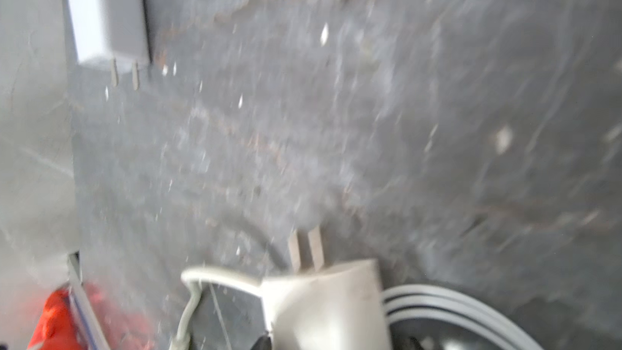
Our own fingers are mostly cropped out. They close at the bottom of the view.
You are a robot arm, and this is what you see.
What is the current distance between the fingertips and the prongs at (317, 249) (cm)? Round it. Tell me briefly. Around 4 centimetres, I'd say.
